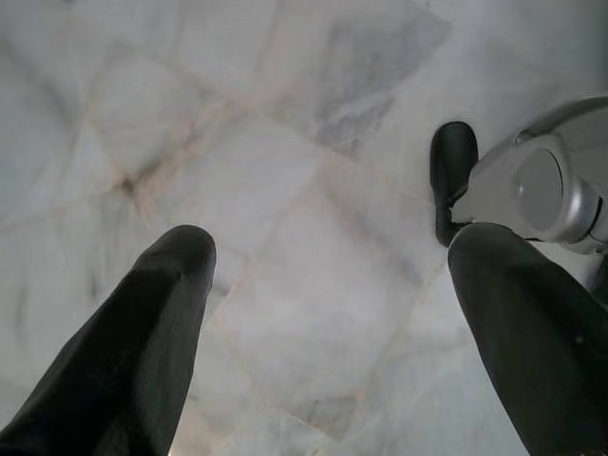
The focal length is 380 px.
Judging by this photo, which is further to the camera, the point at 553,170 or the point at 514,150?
the point at 514,150

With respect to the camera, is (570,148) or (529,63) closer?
(570,148)

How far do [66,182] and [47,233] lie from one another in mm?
106

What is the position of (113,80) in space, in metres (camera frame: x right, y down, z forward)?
(-0.323, -0.253, 0.634)

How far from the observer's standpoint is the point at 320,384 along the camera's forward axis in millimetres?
670

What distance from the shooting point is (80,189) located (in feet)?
2.230

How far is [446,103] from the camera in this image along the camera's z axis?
57.2 cm

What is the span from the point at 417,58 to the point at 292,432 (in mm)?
662

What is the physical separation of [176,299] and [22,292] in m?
0.857

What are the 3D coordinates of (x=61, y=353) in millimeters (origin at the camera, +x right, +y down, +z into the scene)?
(-41, 20, 63)

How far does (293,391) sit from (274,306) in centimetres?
16.1

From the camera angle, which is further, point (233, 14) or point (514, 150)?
point (233, 14)

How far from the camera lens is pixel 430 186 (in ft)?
1.948

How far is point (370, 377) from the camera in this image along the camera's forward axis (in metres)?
0.655

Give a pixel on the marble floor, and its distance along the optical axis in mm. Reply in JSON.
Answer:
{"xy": [286, 142], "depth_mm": 612}

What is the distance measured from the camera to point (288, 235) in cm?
63.3

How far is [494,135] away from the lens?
57.1cm

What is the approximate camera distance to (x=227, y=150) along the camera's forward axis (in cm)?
63.0
